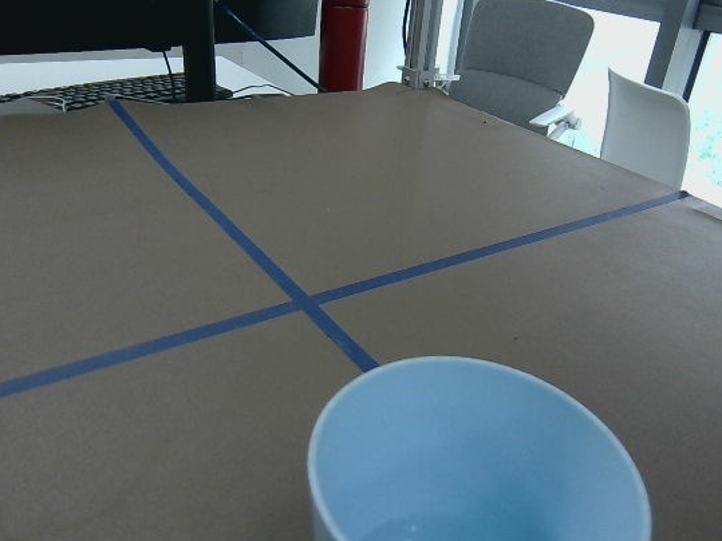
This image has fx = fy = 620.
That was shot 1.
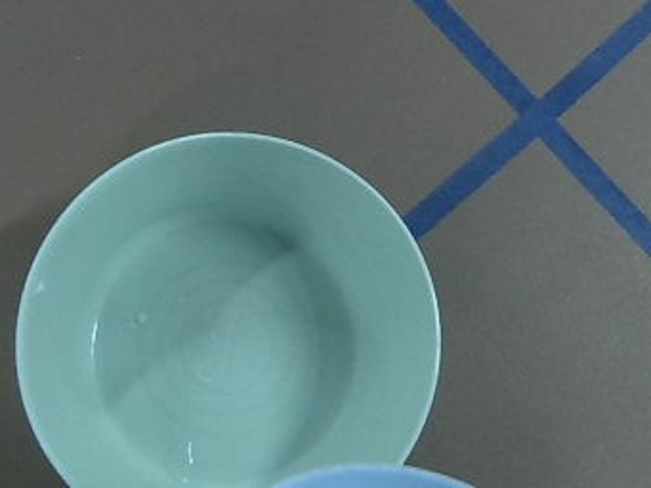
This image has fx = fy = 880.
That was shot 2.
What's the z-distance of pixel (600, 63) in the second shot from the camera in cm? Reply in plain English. 33.9 centimetres, roughly.
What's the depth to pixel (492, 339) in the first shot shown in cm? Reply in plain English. Somewhere near 33.7 centimetres.
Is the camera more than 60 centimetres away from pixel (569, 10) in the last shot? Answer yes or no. no
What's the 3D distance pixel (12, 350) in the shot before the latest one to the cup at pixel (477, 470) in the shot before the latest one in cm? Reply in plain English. I get 22.8 centimetres.
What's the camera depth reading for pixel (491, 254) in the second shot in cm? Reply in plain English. Around 31.5 centimetres.
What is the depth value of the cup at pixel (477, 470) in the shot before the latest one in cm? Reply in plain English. Roughly 18.6 centimetres from the viewpoint.
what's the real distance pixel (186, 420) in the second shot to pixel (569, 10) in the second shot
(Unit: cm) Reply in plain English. Roughly 21.2 centimetres in a straight line.
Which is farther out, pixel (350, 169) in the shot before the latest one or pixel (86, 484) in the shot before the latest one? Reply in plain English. Pixel (350, 169) in the shot before the latest one.
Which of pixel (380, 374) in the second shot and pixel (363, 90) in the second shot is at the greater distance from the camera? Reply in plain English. Pixel (363, 90) in the second shot, I'd say.
